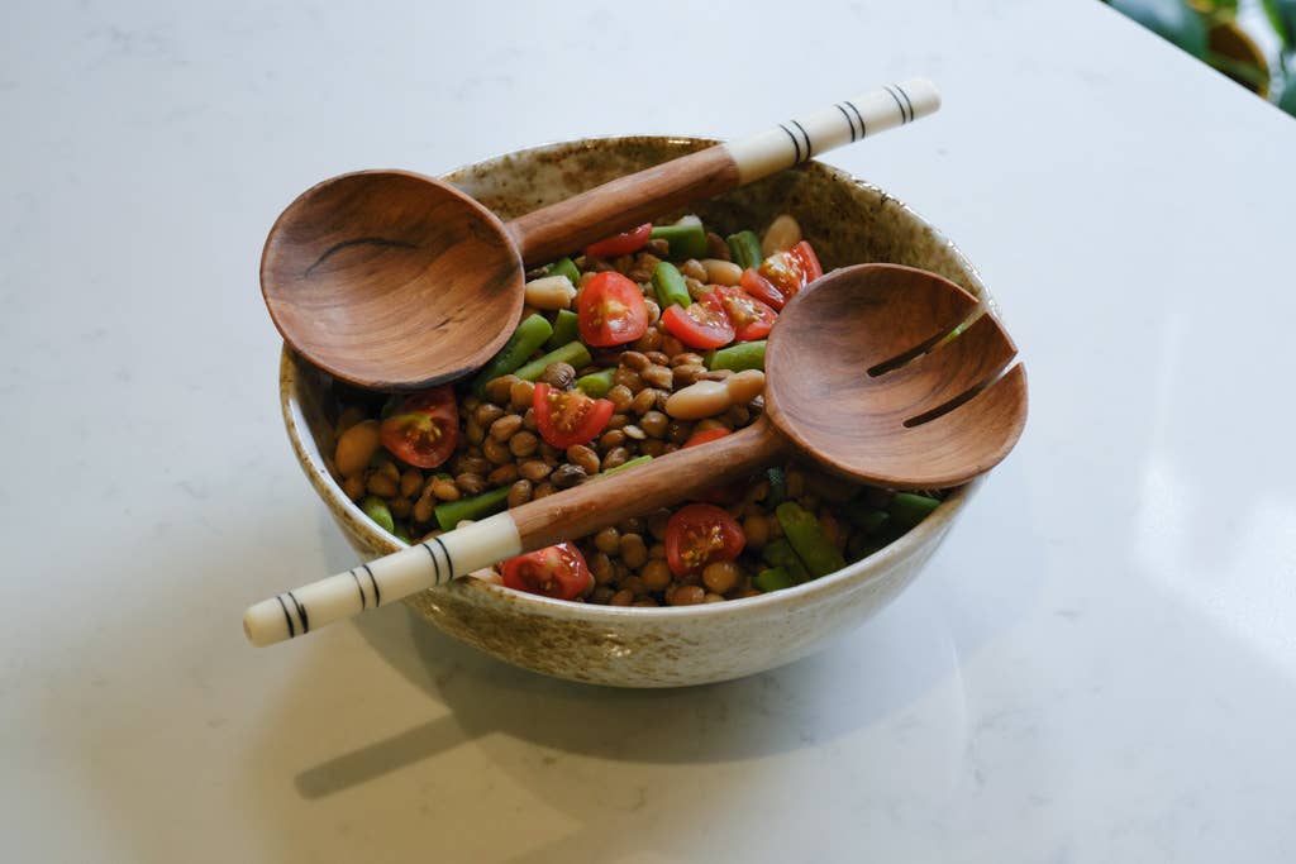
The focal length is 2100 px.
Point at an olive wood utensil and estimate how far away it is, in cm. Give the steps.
Pixel: (814, 407)
Endpoints: (244, 628), (1009, 342)
Span in pixels = sqrt((1009 - 244)^2 + (628 - 342)^2) = 817 px
Actual span ≈ 23.2 cm
Distance = focal length * actual span / span in pixels = 2100 * 23.2 / 817 = 59.6 cm
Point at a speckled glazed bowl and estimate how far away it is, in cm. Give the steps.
Pixel: (663, 630)
Endpoints: (549, 671), (809, 163)
Span in pixels = sqrt((809 - 549)^2 + (671 - 163)^2) = 571 px
Actual span ≈ 15.3 cm
Distance = focal length * actual span / span in pixels = 2100 * 15.3 / 571 = 56.3 cm
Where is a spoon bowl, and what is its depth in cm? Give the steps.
Pixel: (390, 280)
Endpoints: (263, 257), (520, 301)
Span in pixels = sqrt((520 - 263)^2 + (301 - 257)^2) = 261 px
Actual span ≈ 7.8 cm
Distance = focal length * actual span / span in pixels = 2100 * 7.8 / 261 = 62.8 cm
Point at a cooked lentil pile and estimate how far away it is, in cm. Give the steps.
Pixel: (625, 407)
Endpoints: (334, 433), (935, 495)
Span in pixels = sqrt((935 - 334)^2 + (495 - 433)^2) = 604 px
Actual span ≈ 17.6 cm
Distance = focal length * actual span / span in pixels = 2100 * 17.6 / 604 = 61.2 cm
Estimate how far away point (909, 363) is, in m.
0.618
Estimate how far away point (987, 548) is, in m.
0.662
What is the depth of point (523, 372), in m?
0.624
